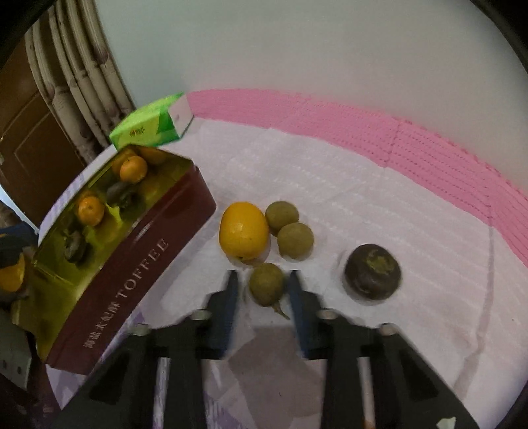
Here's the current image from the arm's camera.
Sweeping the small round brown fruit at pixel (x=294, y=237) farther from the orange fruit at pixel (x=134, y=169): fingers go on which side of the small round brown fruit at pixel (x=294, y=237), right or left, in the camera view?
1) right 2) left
2

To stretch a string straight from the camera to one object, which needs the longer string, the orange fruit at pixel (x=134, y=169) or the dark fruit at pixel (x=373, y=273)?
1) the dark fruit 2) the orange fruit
2

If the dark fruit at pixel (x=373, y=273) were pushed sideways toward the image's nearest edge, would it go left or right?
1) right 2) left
1

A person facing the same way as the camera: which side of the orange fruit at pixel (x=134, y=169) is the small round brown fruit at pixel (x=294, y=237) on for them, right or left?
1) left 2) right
2

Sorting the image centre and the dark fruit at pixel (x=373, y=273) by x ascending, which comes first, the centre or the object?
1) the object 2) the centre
2

